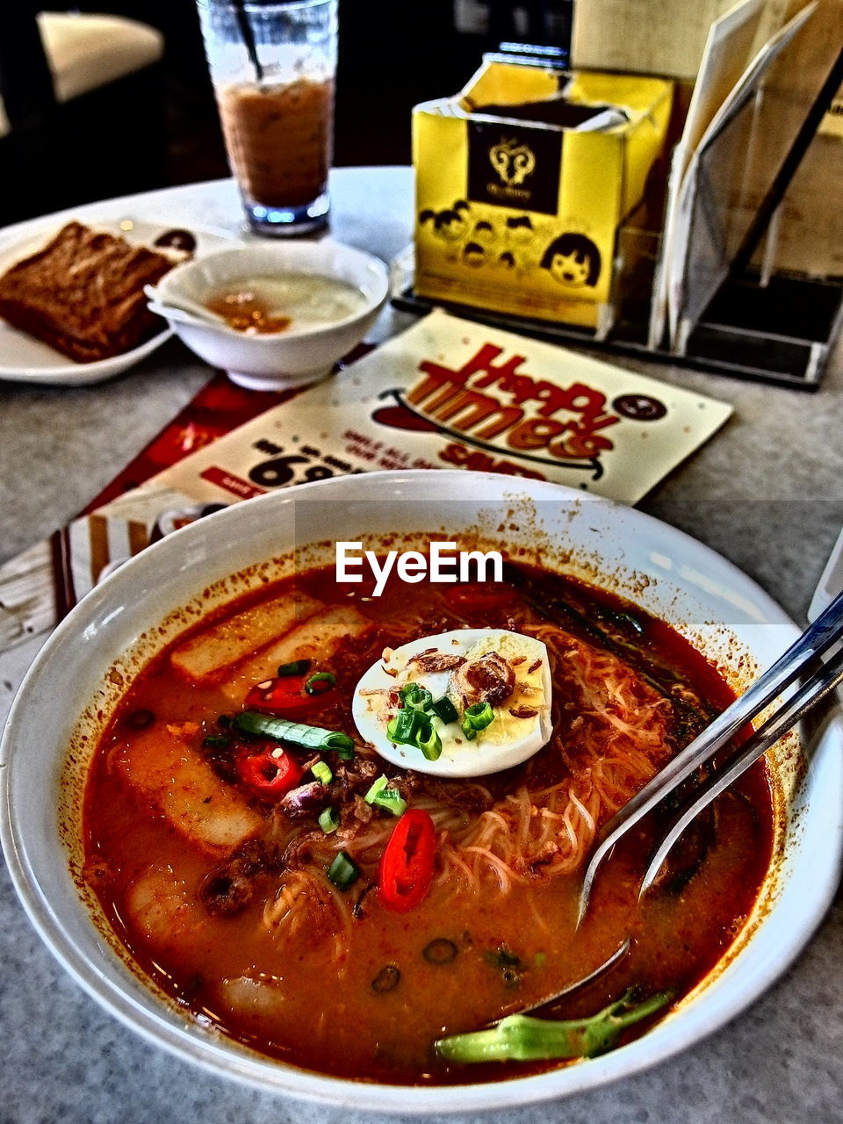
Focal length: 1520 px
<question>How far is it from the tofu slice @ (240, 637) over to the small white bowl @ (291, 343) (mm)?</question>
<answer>155 millimeters</answer>
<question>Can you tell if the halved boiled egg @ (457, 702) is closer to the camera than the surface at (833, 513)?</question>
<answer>Yes</answer>
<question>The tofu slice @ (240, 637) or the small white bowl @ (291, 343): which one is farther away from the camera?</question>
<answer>The small white bowl</answer>
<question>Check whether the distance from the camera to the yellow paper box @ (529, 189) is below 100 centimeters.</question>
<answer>Yes</answer>
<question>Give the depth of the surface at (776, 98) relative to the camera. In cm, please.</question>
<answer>67.9 centimeters</answer>
